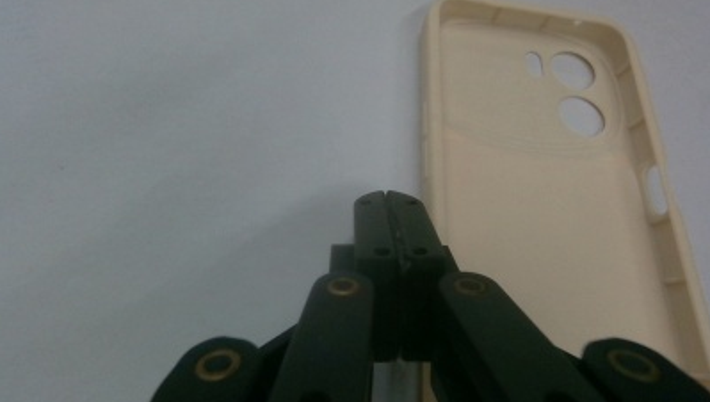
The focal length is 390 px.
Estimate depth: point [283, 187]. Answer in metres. Around 0.12 metres.
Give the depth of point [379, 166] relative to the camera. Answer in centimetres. About 13 centimetres from the camera.
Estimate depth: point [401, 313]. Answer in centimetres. That's 8 centimetres.
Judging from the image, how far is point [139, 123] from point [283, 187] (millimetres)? They're about 49 millimetres apart.
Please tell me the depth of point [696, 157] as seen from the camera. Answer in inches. Close to 6 inches.
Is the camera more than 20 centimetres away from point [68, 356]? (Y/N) N
